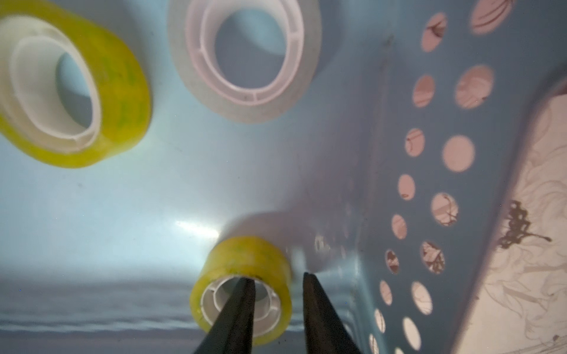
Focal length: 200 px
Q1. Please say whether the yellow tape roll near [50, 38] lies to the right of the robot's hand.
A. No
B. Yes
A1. A.

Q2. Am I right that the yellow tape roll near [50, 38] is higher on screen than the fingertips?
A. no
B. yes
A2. B.

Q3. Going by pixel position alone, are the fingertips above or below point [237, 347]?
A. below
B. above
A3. B.

